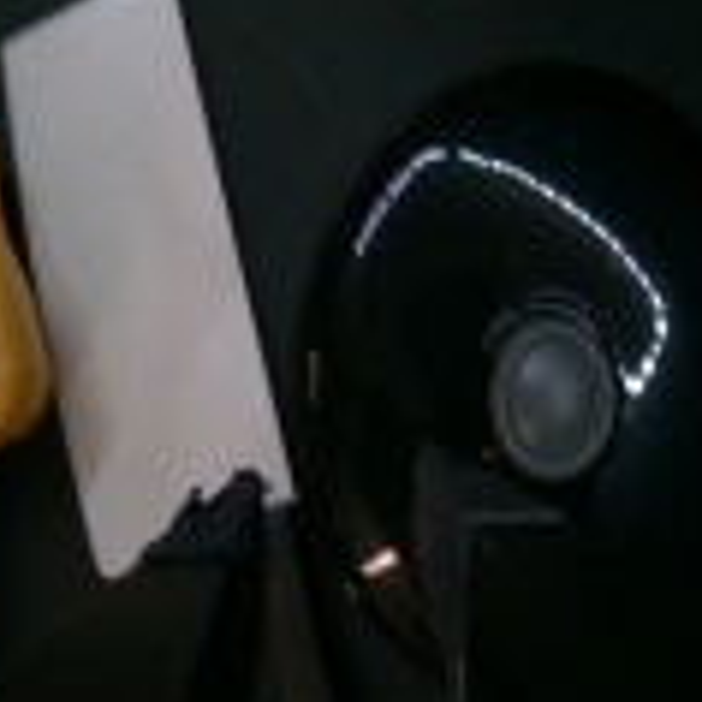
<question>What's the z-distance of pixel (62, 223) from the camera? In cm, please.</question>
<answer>23.3 cm</answer>
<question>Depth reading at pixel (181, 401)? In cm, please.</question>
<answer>22.9 cm</answer>
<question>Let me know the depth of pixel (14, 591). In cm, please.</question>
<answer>23.7 cm</answer>
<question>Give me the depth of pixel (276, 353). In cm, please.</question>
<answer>22.7 cm</answer>
